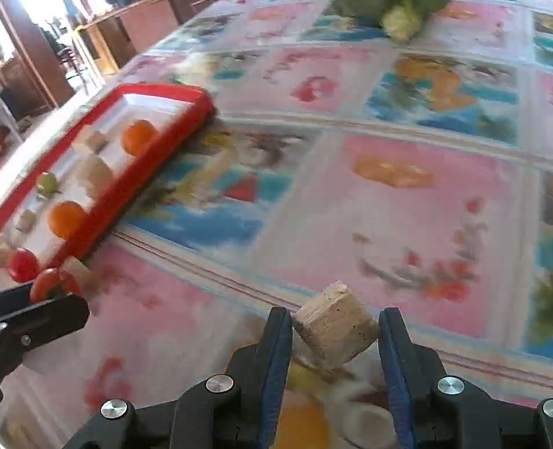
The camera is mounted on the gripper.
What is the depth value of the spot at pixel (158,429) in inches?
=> 2.7 in
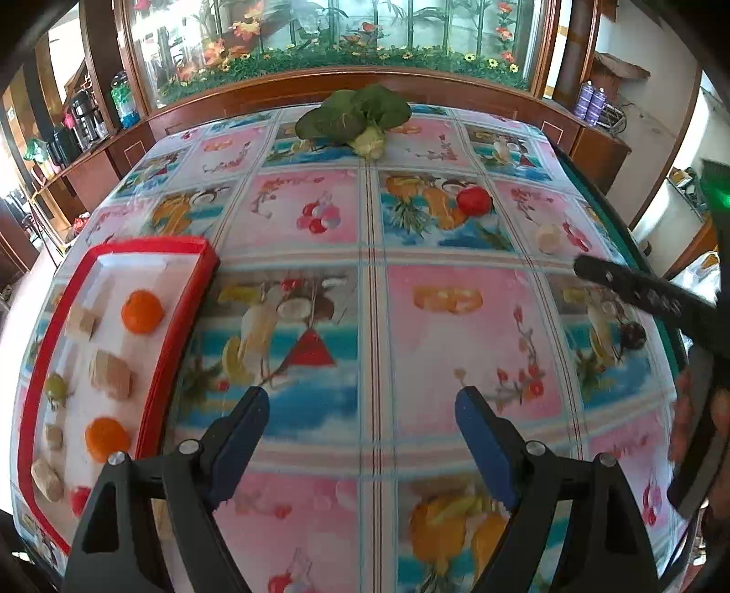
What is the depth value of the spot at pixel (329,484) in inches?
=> 5.2 in
